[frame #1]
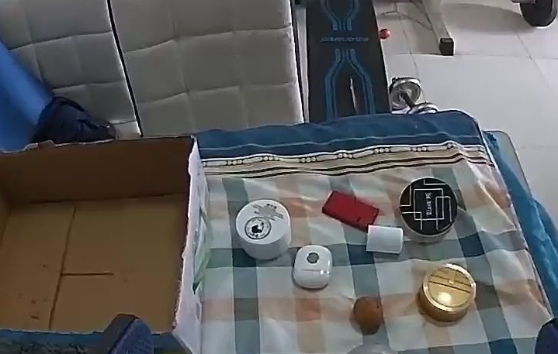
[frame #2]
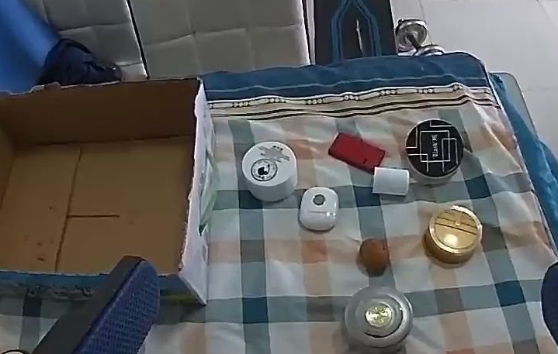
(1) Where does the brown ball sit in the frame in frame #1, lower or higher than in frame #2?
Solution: Lower
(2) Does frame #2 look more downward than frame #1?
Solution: Yes
